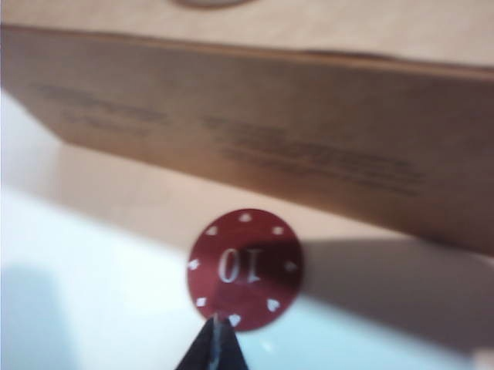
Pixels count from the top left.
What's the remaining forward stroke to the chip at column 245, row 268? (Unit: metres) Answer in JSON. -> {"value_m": 0.019}
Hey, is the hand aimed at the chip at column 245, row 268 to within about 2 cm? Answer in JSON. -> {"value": true}
